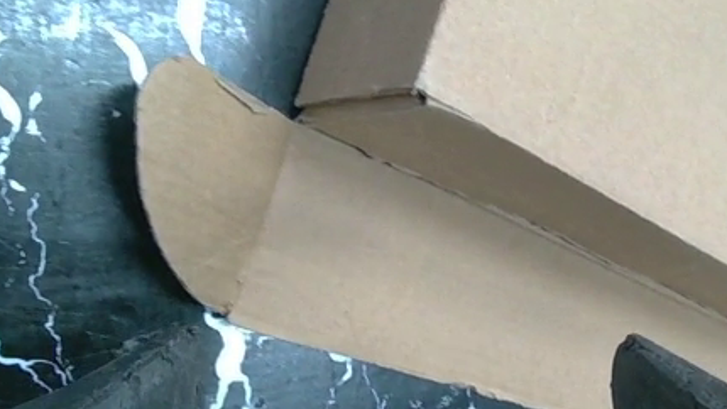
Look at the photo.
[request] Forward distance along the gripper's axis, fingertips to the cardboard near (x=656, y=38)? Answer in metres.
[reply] 0.083
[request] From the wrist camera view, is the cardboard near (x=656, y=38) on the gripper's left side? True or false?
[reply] False
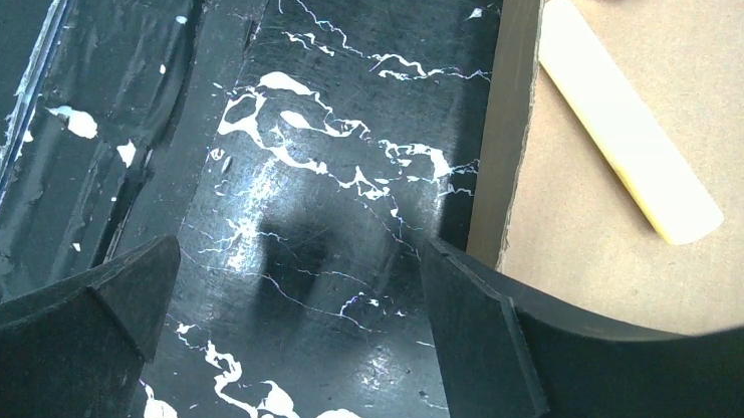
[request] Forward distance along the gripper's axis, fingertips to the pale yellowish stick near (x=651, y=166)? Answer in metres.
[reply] 0.044
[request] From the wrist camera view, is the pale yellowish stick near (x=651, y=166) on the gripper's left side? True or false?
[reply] False
